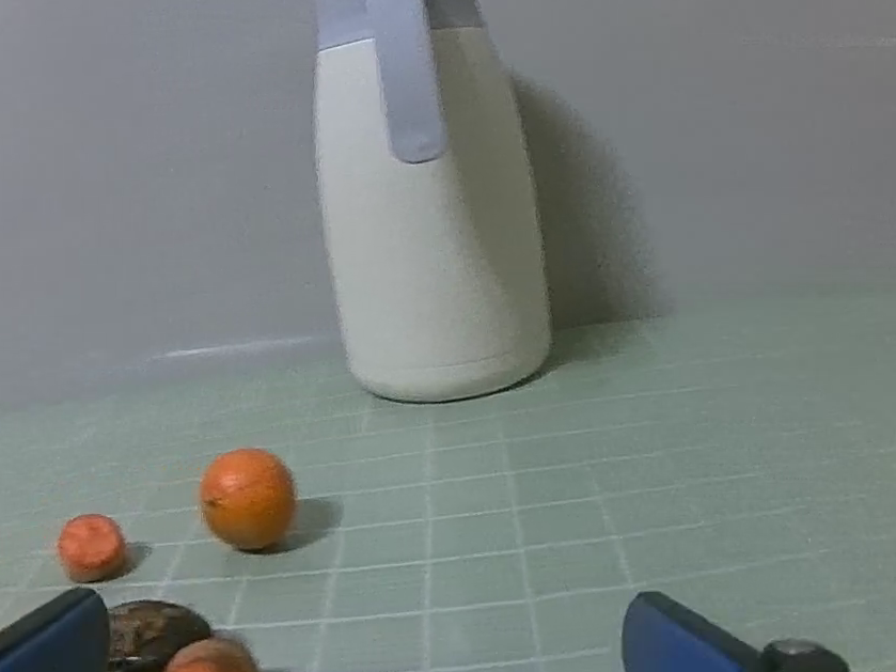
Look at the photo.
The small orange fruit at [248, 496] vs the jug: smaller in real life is the small orange fruit.
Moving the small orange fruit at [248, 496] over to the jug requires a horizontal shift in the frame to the right.
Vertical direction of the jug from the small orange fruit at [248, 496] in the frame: up
